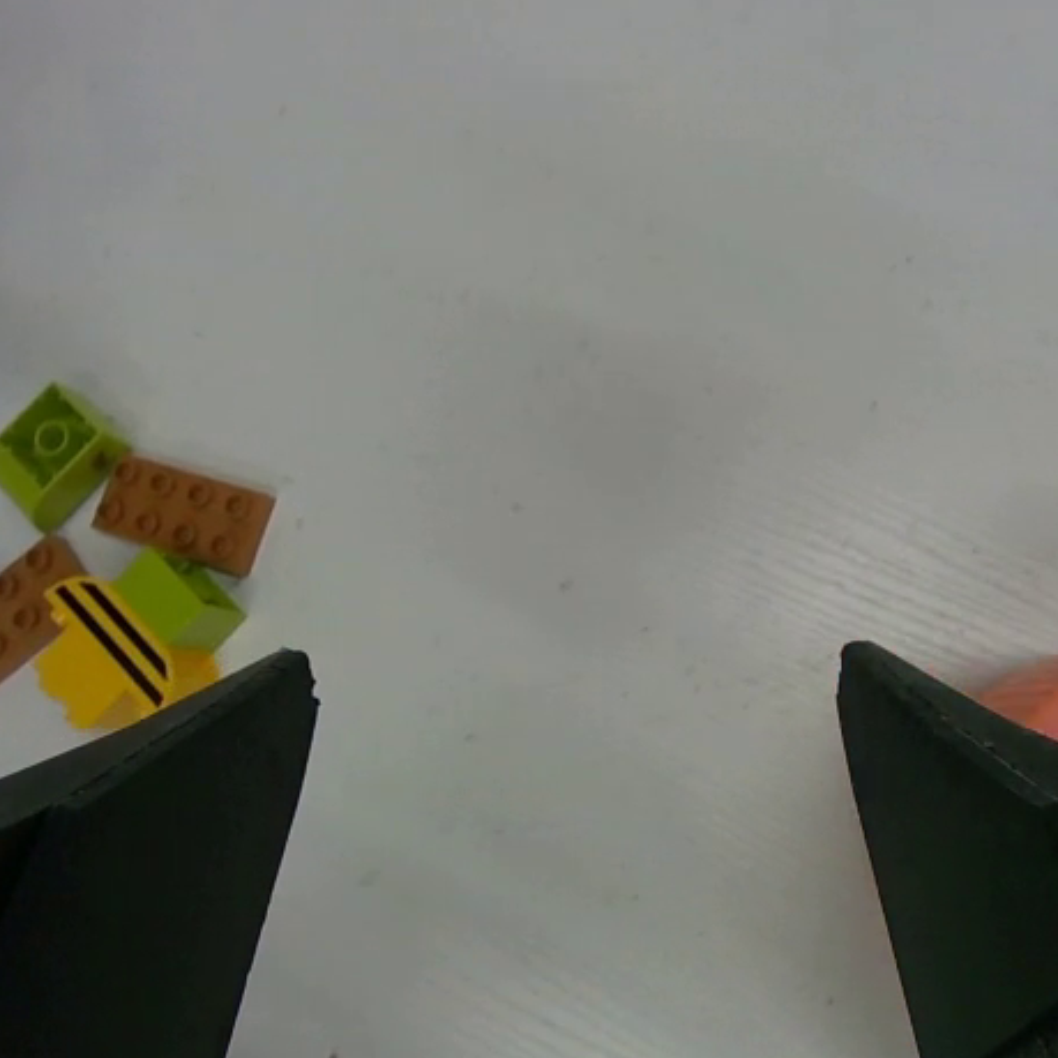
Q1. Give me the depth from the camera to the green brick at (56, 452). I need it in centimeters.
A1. Around 33.7 cm.

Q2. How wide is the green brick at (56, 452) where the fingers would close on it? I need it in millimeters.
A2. Around 45 mm.

